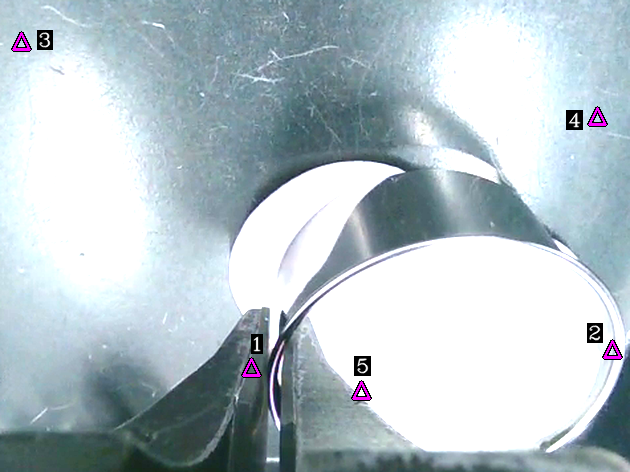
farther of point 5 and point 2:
Point 5
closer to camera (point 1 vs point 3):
Point 1
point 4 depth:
0.142 m
